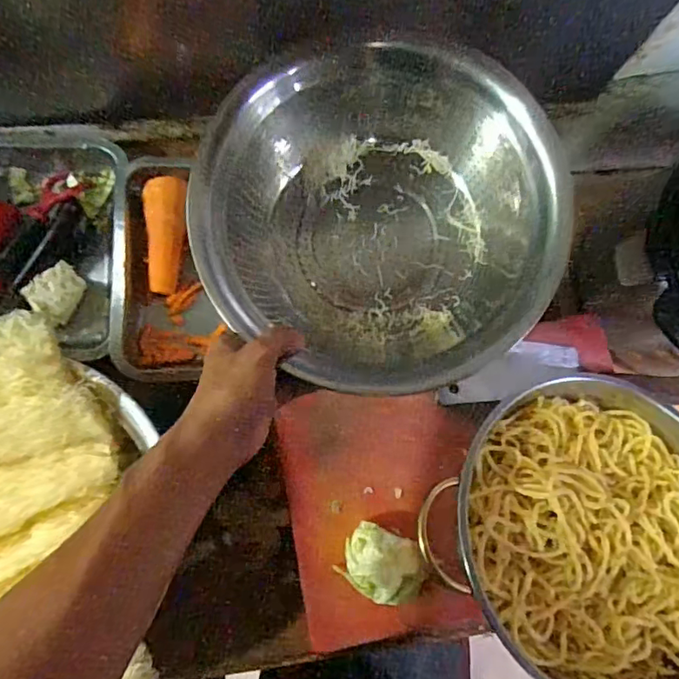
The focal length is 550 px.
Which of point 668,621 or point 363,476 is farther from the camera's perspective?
point 363,476

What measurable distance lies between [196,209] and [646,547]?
51.0cm

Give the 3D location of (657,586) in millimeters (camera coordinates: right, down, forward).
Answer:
(282, 219, 486)

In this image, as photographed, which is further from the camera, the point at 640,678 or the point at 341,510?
the point at 341,510

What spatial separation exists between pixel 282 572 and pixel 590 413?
0.364 m

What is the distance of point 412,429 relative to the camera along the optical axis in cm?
61.7

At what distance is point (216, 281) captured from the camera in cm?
47.1

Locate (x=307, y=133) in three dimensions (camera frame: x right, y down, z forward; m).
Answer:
(-0.034, -0.216, 0.577)

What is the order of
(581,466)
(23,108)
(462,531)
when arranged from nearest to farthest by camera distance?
(462,531) → (581,466) → (23,108)

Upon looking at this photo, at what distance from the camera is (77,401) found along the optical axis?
49.7 centimetres

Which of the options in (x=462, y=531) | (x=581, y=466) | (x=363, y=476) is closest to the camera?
(x=462, y=531)

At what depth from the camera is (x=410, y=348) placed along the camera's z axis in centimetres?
55.5

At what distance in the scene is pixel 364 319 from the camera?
565 mm

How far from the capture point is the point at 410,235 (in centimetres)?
57.6

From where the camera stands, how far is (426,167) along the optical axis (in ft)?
1.900

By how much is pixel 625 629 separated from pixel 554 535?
0.309ft

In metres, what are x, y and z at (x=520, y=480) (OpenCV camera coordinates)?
(0.176, 0.137, 0.533)

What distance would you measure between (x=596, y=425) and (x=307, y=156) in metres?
0.409

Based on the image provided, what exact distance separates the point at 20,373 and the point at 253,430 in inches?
9.26

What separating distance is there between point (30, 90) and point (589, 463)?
84.3cm

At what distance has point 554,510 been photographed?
51.2 centimetres

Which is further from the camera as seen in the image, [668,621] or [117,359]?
[117,359]

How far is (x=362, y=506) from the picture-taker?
1.987 feet
